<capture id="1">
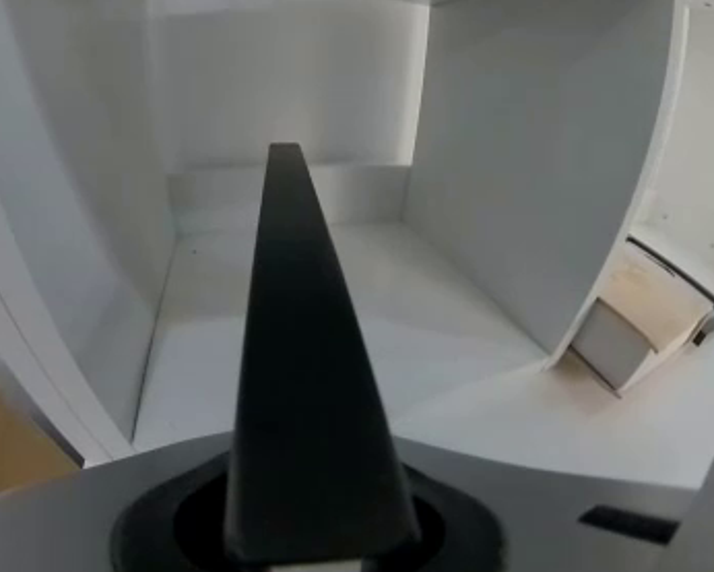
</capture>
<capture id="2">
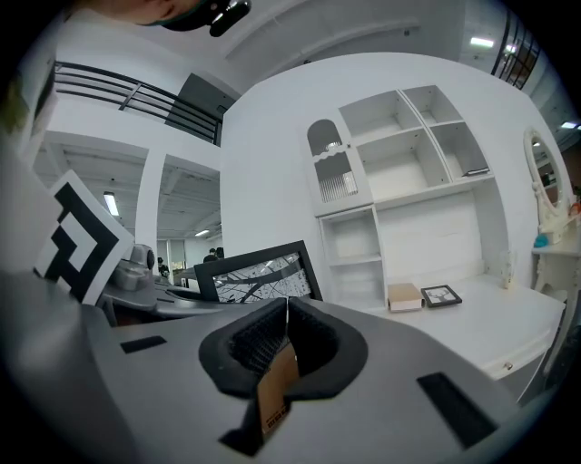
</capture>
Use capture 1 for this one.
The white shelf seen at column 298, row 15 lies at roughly 9 in from the camera.
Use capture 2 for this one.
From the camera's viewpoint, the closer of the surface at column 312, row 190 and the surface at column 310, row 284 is the surface at column 310, row 284.
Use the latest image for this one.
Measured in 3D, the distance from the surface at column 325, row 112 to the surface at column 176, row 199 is 131 in.
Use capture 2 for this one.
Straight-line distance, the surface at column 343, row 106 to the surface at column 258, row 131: 44 in.
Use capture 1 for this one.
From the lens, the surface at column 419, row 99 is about 12 in away.
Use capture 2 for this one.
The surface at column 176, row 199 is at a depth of 99 in.
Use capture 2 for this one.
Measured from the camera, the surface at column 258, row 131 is 55 in away.
